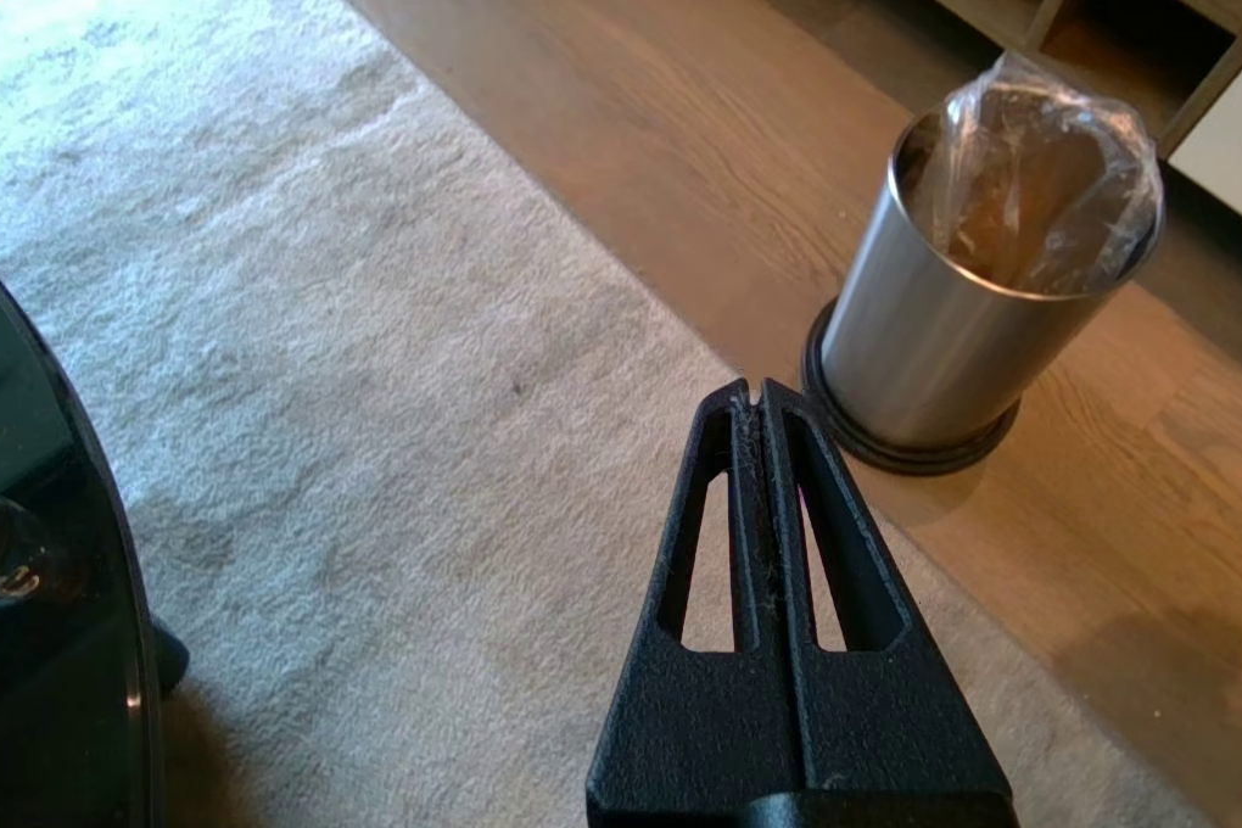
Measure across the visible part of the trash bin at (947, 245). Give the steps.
Real size ≈ 17.9 cm
Edge pixels: (882, 193), (1067, 342)
Size in pixels = √((1067 − 882)² + (342 − 193)²) = 238 px
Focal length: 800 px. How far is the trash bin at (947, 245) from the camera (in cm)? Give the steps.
Distance = focal length × real size / size in pixels = 800 × 17.9 / 238 = 60.2 cm
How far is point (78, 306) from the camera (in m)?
0.855
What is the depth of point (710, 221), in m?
0.927
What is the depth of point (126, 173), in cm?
92.4
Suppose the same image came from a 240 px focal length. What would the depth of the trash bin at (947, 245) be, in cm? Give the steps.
Distance = focal length × real size / size in pixels = 240 × 17.9 / 238 = 18.1 cm
